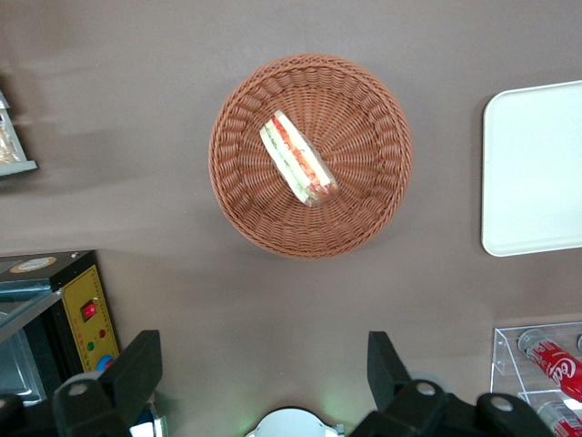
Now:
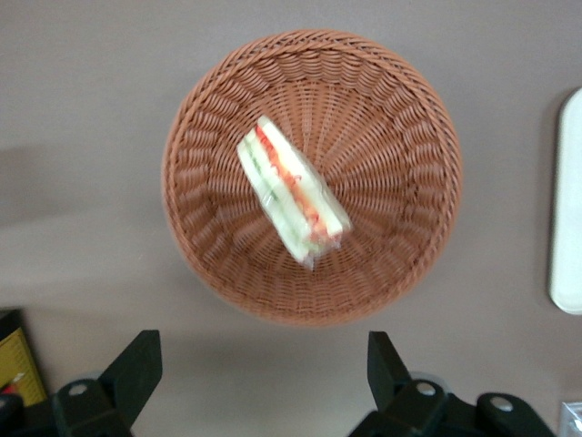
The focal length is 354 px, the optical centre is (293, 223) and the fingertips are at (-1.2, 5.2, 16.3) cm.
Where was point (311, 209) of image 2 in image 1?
[310, 170]
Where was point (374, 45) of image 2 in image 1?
[353, 65]
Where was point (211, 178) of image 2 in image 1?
[240, 154]
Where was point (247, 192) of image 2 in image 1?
[266, 164]
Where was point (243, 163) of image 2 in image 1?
[264, 142]
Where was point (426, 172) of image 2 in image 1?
[389, 151]
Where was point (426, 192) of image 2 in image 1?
[390, 165]
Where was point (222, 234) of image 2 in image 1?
[246, 193]
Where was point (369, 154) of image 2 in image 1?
[351, 138]
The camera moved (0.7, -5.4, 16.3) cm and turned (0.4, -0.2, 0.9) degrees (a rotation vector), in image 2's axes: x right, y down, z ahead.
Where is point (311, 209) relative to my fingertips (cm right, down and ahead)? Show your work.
In image 1: (310, 170)
Lens distortion: small
Corrected for the turn = (310, 170) rotated by (-0.4, 0.2, -0.9) degrees = (310, 172)
Disparity in y = 172 − 209 = -37 px
Pixels from centre = 172 − 223 = -51 px
Depth = (focal length × move down − pixels from centre × move ahead) / disparity = (354 × (-5.4) − (-51) × 16.3) / (-37) = (-1911.6 − (-831.3)) / (-37) = -1080.3 / (-37) = 29.2 cm
Right of the camera = (x − centre x) × depth / focal length = (311 − 293) × 29.2 / 354 = 1.5 cm
Down from the camera = (y − centre y) × depth / focal length = (209 − 223) × 29.2 / 354 = -1.2 cm
From the fingertips = (right, down, depth) − fingertips = (1.5, -1.2, 29.2) − (-1.2, 5.2, 16.3) = (2.7, -6.4, 12.9) cm
Would closing now pinch that exact spot? no
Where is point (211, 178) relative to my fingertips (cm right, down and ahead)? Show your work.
In image 1: (240, 154)
Lens distortion: small
Corrected for the turn = (240, 154) rotated by (-0.4, 0.2, -0.9) degrees = (240, 157)
Disparity in x = 240 − 211 = 29 px
Pixels from centre = 240 − 293 = -53 px
Depth = (focal length × move right − pixels from centre × move ahead) / disparity = (354 × 0.7 − (-53) × 16.3) / 29 = (247.8 − (-863.9)) / 29 = 1111.7 / 29 = 38.3 cm
Right of the camera = (x − centre x) × depth / focal length = (211 − 293) × 38.3 / 354 = -8.9 cm
Down from the camera = (y − centre y) × depth / focal length = (178 − 223) × 38.3 / 354 = -4.9 cm
From the fingertips = (right, down, depth) − fingertips = (-8.9, -4.9, 38.3) − (-1.2, 5.2, 16.3) = (-7.7, -10.1, 22.0) cm
Would closing now pinch that exact spot? no
